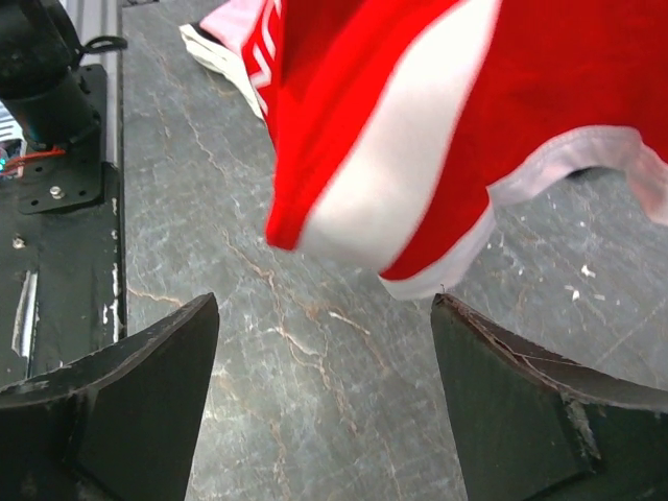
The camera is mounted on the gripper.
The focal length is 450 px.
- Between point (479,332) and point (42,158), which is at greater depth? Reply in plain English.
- The farther one is point (42,158).
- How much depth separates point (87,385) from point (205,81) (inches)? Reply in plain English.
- Estimated 16.0 in.
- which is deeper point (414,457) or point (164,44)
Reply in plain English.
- The farther one is point (164,44).
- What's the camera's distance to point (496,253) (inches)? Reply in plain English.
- Estimated at 14.2 in.
